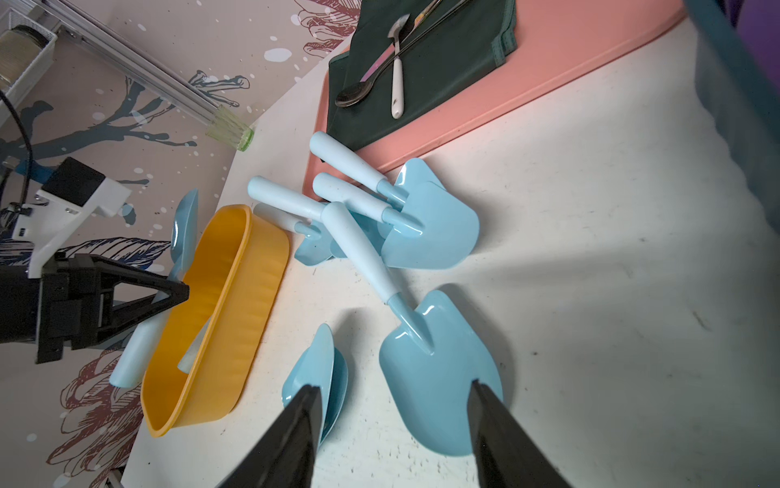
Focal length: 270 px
Was the camera aimed too far right to have the yellow box seen at (x=242, y=253) centred?
Answer: yes
Would someone who claims the pink tray seen at (x=573, y=34) lies left of the image centre be mistaken?
Answer: yes
